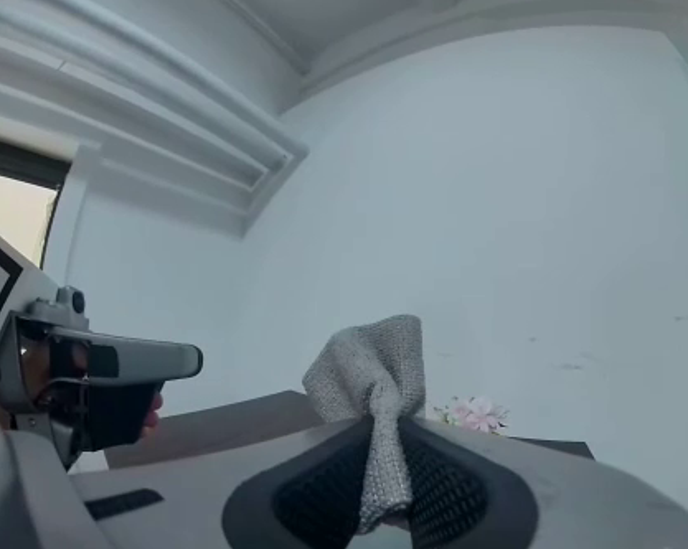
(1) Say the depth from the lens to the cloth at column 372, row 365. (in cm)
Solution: 11.9 centimetres
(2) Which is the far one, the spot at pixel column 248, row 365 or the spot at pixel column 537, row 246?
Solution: the spot at pixel column 248, row 365
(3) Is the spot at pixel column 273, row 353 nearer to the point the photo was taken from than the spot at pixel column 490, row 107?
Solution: no
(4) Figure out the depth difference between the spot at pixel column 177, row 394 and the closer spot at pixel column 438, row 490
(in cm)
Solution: 108.2 centimetres
